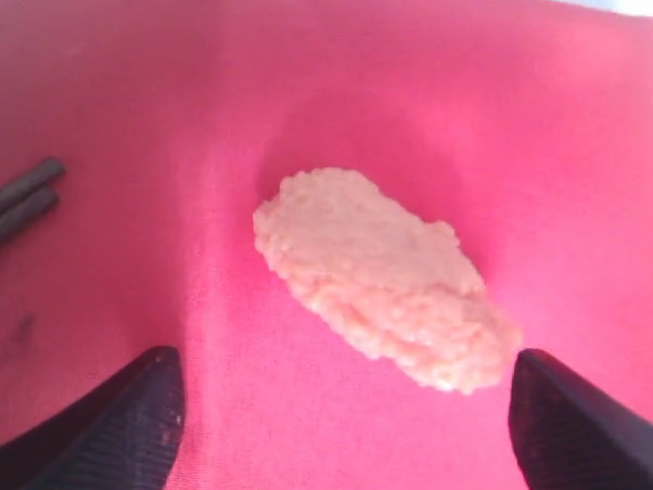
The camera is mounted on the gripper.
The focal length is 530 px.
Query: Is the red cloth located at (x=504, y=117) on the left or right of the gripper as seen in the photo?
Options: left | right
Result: right
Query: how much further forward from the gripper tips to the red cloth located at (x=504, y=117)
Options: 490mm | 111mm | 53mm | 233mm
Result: 53mm
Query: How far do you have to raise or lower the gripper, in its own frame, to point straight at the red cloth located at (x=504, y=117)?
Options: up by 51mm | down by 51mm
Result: up by 51mm
